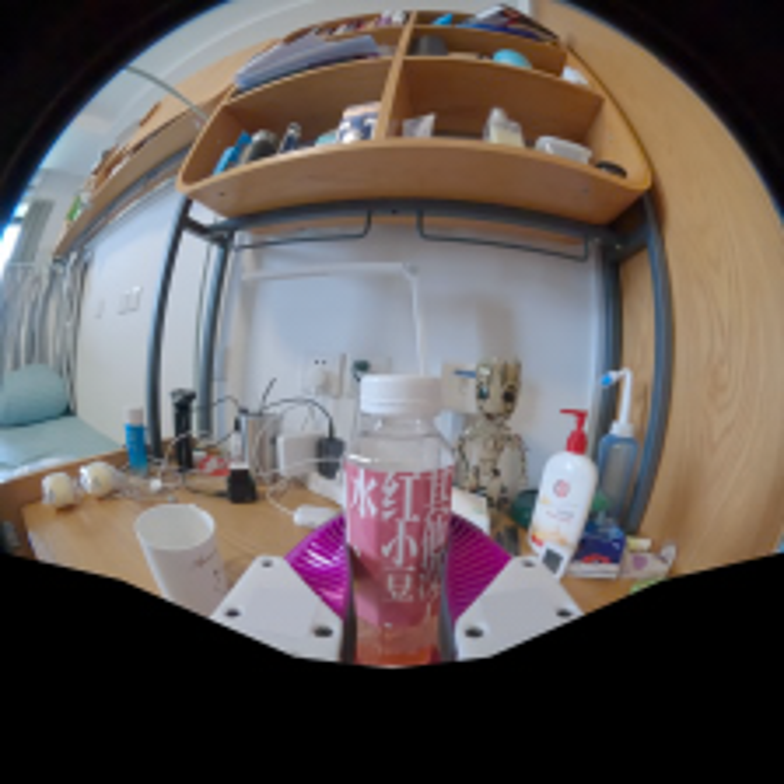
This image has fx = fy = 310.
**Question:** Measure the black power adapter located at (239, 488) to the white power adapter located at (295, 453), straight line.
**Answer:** Somewhere around 11.4 cm.

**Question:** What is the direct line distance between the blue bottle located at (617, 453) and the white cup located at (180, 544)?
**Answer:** They're about 58.4 cm apart.

